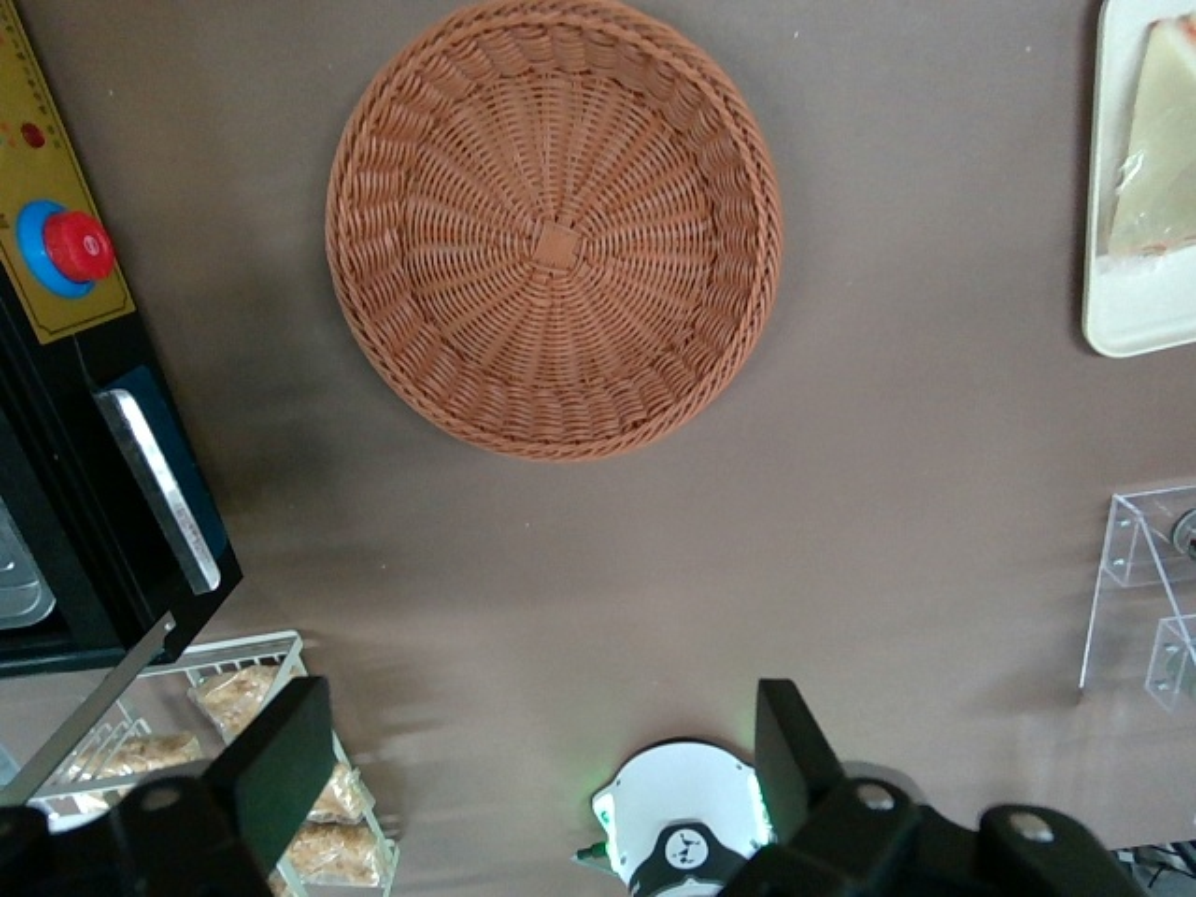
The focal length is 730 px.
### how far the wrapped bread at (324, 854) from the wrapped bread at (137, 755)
24.2 centimeters

